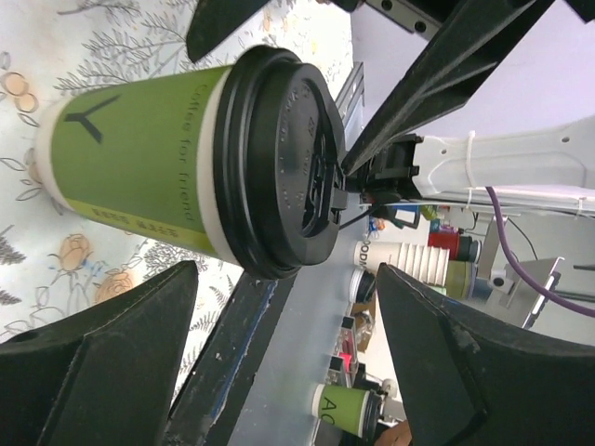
| closest between the surface at (438, 347) and the takeout coffee at (139, 163) | The surface at (438, 347) |
| the surface at (178, 403) range from camera | 29.1 cm |
| depth reading for the surface at (199, 360) | 31.1 cm |
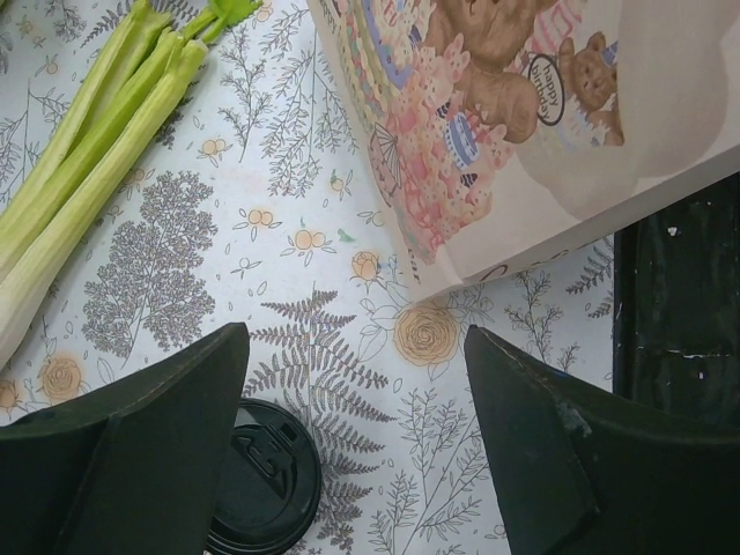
| closest between the surface at (496, 430) and the loose black lid at (264, 474) | The surface at (496, 430) |
| the leek at (94, 174) range from camera | 28.7 cm |
| depth reading for the surface at (208, 190) | 30.6 cm |
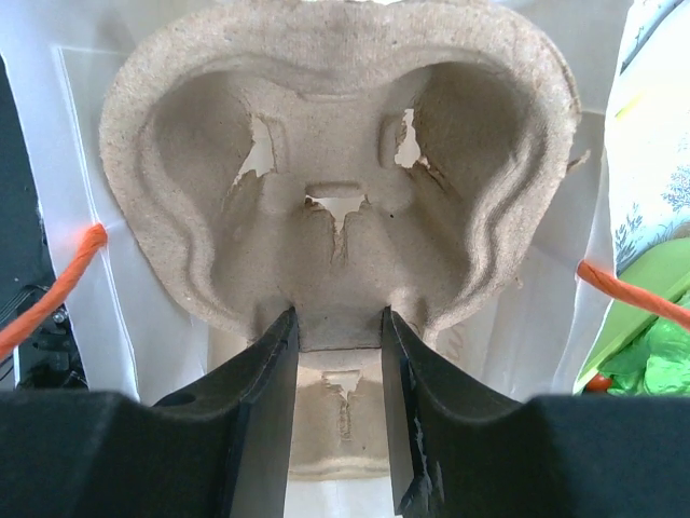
| closest between the brown pulp cup carrier at (334, 183) and the surface at (14, 161) | The brown pulp cup carrier at (334, 183) |
| the surface at (353, 150) range from camera | 13.4 cm |
| depth reading for the surface at (64, 369) | 37.8 cm |
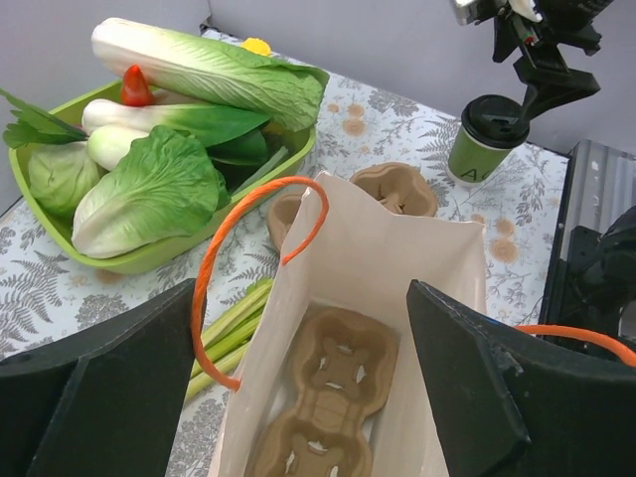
| closest between the cardboard cup carrier at (328, 397) and the coffee cup at (486, 139) | The cardboard cup carrier |
| the surface at (197, 29) range from camera | 77.5 cm |
| depth reading for the surface at (334, 66) | 74.8 cm |
